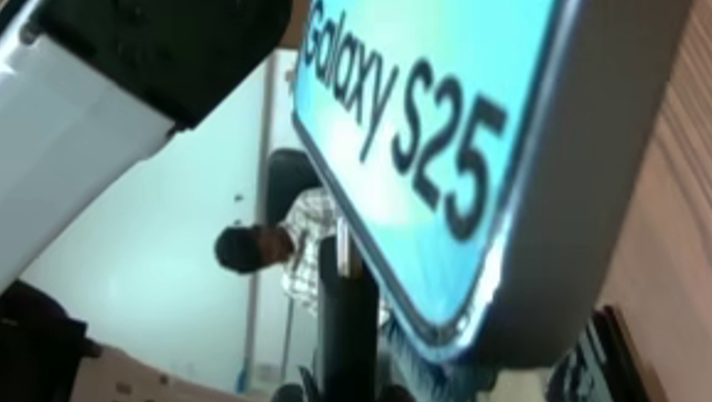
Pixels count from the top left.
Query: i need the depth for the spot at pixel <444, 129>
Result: About 5.4 cm
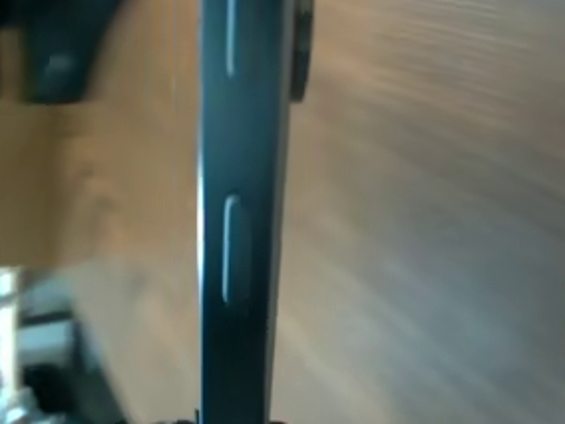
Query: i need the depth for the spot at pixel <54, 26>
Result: About 15.7 cm
